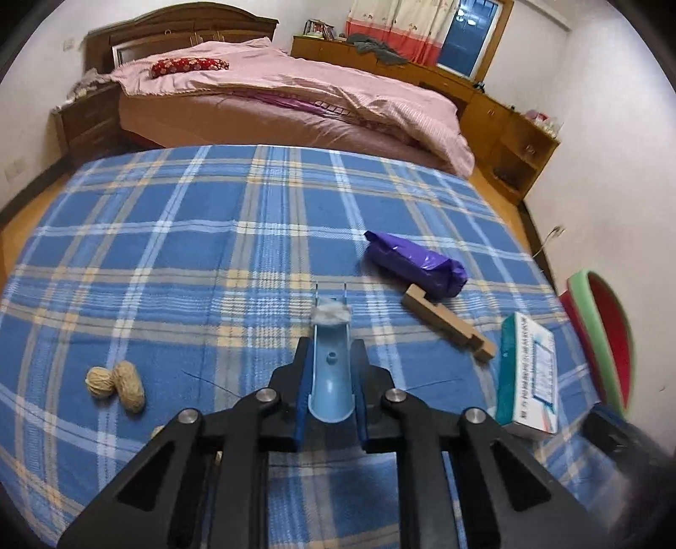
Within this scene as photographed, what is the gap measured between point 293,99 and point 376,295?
33.33 inches

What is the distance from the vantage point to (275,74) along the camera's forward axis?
2.519 feet

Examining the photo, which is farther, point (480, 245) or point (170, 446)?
point (480, 245)

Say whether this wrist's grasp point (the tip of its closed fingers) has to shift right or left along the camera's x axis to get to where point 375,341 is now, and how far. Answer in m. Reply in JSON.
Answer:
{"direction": "right", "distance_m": 0.023}

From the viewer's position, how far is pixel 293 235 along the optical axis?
18.4 centimetres

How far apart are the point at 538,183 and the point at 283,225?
244.9 centimetres

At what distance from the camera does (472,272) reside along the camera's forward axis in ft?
0.675

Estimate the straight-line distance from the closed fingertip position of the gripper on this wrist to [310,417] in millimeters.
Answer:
38

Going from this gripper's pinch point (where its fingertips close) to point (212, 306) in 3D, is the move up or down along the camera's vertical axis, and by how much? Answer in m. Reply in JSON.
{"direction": "up", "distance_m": 0.020}

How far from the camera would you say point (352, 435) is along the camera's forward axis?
0.356 ft

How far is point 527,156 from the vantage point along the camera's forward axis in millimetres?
1771

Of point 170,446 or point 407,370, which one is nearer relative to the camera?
point 170,446

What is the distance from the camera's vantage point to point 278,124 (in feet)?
2.403

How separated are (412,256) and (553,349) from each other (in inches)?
5.63

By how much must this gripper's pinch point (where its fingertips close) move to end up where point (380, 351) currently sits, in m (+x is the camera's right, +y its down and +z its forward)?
(0.026, 0.006, 0.011)

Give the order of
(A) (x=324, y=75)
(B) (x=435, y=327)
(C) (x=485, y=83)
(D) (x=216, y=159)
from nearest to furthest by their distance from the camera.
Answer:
(B) (x=435, y=327)
(D) (x=216, y=159)
(A) (x=324, y=75)
(C) (x=485, y=83)

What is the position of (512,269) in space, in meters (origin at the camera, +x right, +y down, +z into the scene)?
(0.189, -0.011, 0.231)

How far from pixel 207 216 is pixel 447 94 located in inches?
123.22

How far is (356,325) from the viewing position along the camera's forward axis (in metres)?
0.148

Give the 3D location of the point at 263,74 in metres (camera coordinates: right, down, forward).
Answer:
(-0.305, -0.866, 0.818)

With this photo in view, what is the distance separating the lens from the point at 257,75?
81.2 centimetres

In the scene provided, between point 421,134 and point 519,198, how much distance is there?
1987 millimetres

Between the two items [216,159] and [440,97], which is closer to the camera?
[216,159]

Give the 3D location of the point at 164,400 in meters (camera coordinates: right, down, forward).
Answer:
(-0.082, 0.058, 0.095)

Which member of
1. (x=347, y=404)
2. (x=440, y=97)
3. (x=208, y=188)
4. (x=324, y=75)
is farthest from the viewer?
(x=440, y=97)

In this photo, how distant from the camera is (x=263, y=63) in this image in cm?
117.1

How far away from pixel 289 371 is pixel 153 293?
0.101 metres
